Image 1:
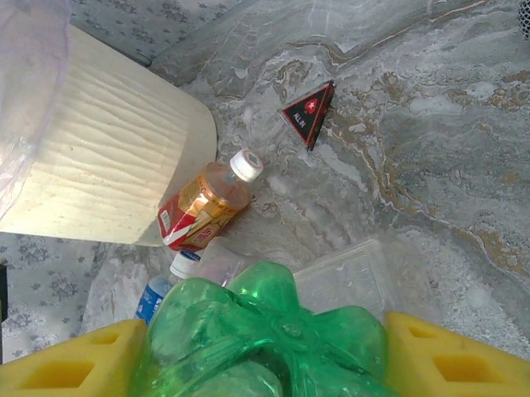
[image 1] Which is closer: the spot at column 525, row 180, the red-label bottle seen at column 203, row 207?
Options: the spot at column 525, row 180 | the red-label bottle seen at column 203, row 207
the spot at column 525, row 180
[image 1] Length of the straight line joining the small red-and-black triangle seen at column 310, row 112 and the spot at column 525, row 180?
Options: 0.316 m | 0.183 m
0.183 m
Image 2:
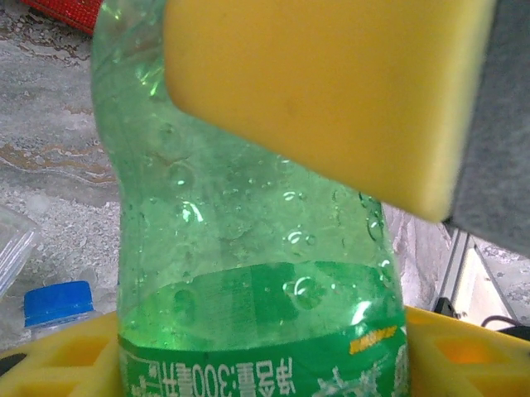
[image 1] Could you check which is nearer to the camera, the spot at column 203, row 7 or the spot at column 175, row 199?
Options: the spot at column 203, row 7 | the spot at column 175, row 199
the spot at column 175, row 199
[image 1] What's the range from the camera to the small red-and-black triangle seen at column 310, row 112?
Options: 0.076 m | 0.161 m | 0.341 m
0.341 m
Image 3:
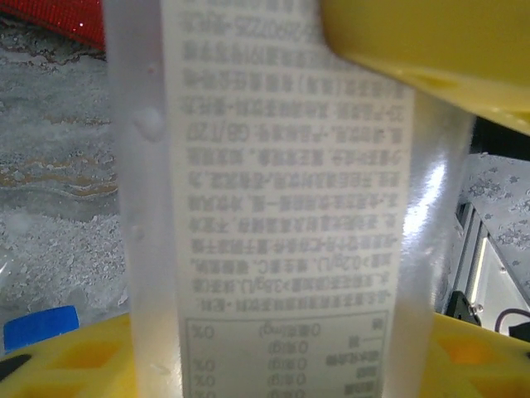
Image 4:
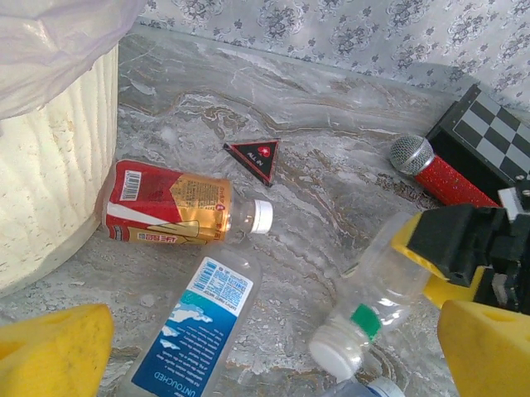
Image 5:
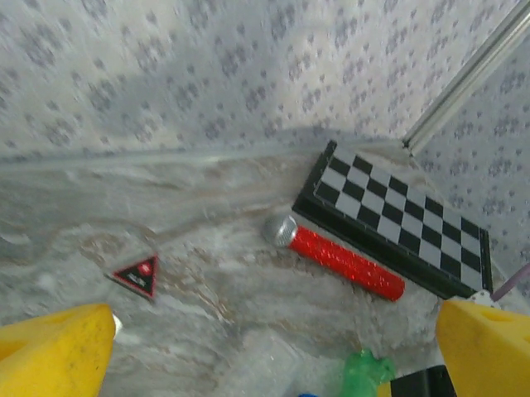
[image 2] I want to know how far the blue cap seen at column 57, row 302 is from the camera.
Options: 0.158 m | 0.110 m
0.158 m
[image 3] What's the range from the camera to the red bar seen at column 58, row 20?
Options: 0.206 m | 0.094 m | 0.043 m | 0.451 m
0.206 m
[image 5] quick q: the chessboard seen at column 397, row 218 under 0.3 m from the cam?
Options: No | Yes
No
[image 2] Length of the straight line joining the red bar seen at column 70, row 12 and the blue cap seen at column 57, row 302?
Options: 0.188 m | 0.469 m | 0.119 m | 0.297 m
0.188 m
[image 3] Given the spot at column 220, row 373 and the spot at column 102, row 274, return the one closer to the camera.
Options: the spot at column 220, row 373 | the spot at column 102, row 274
the spot at column 220, row 373
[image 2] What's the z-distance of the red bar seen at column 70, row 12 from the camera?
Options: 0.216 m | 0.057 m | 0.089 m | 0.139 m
0.216 m
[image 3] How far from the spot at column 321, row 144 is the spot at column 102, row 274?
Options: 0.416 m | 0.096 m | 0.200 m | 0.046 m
0.200 m
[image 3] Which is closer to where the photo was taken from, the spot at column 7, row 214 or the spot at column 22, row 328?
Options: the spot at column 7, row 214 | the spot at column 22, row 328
the spot at column 22, row 328
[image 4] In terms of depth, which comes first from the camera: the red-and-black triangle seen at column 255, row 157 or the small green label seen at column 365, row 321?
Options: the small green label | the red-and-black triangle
the small green label
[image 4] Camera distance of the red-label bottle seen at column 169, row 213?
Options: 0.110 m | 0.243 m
0.243 m
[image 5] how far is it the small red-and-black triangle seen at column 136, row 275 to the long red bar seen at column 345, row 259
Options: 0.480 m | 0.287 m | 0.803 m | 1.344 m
0.287 m
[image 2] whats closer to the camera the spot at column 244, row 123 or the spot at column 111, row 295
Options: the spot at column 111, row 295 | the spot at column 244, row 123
the spot at column 244, row 123
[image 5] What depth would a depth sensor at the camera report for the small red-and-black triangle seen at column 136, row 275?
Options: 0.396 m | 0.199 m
0.396 m
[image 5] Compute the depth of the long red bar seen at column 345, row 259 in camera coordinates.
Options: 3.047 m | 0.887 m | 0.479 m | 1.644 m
0.479 m
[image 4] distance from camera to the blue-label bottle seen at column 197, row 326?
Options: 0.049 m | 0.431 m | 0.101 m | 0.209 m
0.209 m
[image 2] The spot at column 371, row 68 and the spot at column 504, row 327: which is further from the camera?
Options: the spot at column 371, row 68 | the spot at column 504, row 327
the spot at column 504, row 327
